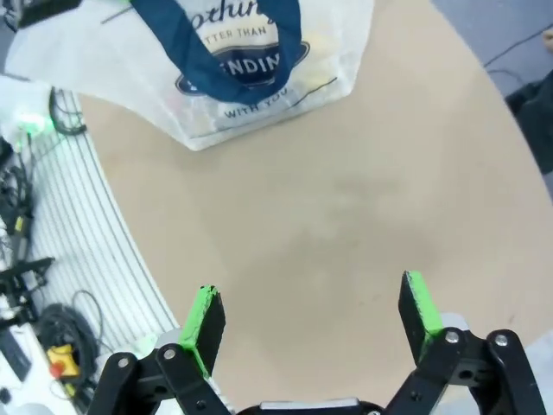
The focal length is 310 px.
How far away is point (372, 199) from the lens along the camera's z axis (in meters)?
0.392

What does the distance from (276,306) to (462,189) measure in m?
0.301

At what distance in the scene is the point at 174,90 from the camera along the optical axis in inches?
11.62

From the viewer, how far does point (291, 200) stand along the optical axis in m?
0.411

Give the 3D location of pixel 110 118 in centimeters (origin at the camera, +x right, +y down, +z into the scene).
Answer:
(-28.4, -16.1, 46.2)

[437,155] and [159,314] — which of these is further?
[159,314]

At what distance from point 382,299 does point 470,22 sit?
4.897ft

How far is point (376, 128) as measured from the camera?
388 millimetres

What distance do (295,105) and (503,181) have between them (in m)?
0.311

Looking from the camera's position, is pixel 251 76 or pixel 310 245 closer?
pixel 251 76

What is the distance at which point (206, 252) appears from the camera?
0.433 meters

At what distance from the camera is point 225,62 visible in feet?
0.863

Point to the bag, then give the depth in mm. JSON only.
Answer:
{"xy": [259, 69], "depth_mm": 278}

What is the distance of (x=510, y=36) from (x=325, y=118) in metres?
1.495

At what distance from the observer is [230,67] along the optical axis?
270 mm

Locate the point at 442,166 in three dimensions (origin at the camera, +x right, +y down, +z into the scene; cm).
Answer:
(22.1, -6.3, 37.3)

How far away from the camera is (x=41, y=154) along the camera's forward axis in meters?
0.669

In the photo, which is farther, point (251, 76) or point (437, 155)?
point (437, 155)
